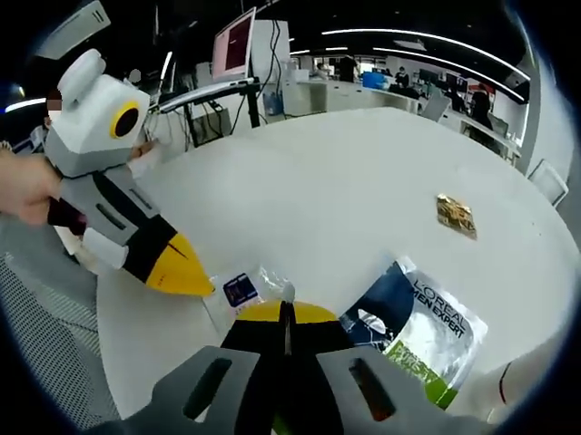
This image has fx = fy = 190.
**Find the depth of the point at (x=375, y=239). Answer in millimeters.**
165 millimeters.

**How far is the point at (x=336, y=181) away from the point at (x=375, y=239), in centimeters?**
10.3 centimeters.

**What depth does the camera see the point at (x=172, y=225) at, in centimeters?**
19.9 centimeters.

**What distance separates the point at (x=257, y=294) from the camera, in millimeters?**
133 millimeters.

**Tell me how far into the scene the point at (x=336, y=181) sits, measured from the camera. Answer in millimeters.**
240 millimeters.

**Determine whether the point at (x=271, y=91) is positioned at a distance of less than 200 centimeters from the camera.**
No.

